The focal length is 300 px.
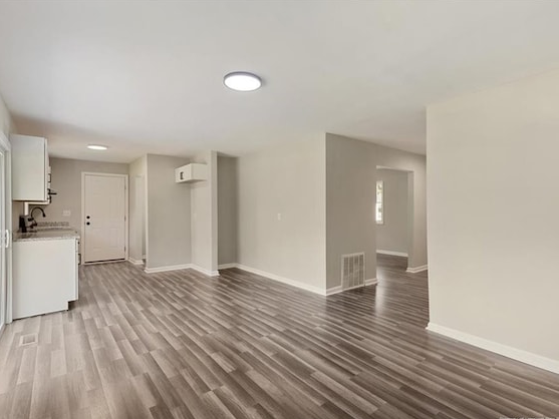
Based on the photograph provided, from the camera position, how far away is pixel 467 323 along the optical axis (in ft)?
9.39

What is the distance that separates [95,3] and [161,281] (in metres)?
4.65

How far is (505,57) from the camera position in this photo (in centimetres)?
219

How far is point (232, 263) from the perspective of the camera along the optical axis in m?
6.69

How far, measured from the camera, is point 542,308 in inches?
94.9

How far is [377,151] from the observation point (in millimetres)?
5327

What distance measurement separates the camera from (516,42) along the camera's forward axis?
199cm

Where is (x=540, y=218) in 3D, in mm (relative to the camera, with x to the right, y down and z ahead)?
(2186, 72, 2423)

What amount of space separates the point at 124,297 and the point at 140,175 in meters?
3.35

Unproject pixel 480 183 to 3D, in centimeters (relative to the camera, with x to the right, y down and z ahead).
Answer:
(193, -25, 279)

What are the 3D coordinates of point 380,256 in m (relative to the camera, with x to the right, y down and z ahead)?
(2.85, 1.31, 8.21)

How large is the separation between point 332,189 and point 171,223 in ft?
12.5

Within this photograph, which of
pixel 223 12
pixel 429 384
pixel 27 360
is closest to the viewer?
pixel 223 12

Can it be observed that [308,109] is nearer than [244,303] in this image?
Yes

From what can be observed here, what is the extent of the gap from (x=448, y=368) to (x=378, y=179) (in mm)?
6988

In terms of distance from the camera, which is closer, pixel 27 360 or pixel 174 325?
pixel 27 360

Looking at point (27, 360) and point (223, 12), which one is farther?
point (27, 360)

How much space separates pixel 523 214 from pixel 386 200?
6220mm

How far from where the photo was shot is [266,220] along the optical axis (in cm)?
574

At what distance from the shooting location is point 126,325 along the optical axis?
3.37 metres

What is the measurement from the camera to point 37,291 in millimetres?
3792

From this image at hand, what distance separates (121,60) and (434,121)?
301 cm

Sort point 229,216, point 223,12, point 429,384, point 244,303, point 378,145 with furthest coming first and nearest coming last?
point 229,216, point 378,145, point 244,303, point 429,384, point 223,12
